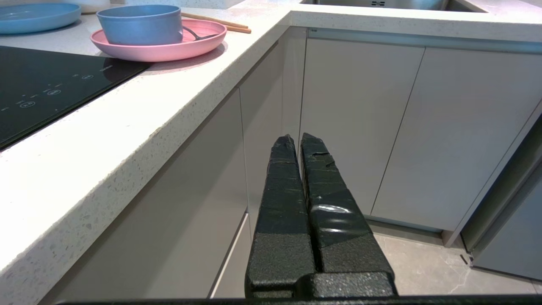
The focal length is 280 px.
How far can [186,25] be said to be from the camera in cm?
46.3

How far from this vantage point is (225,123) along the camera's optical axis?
46.2cm

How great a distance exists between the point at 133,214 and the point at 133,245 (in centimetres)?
3.6

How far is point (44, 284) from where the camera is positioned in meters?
0.174

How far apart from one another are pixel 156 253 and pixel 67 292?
11.5 centimetres

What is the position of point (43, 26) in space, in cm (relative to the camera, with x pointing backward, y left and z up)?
(-49.1, 40.3, 23.5)

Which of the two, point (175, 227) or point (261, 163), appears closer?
point (175, 227)

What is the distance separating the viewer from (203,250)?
45.9 cm

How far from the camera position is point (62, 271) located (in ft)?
0.608

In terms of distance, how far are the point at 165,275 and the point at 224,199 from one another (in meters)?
0.189

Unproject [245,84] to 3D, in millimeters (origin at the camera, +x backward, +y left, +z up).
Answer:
(-521, 44, 139)

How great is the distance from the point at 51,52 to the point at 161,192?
0.889ft

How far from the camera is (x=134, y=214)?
0.272 metres

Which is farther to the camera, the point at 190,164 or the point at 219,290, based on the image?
the point at 219,290

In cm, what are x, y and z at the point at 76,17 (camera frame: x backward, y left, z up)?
(-54.8, 38.4, 28.2)

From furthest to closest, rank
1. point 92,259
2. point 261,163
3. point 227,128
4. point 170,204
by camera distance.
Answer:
point 261,163 → point 227,128 → point 170,204 → point 92,259

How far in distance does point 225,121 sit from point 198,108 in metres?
0.134

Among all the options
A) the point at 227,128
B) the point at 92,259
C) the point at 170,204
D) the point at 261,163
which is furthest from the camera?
the point at 261,163

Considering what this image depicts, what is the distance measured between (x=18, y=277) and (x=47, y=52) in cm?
35.3

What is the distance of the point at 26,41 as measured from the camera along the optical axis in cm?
44.9

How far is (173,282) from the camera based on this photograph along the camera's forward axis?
37.6 centimetres

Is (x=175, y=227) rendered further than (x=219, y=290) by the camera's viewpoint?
No

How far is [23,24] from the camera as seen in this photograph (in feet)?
1.550
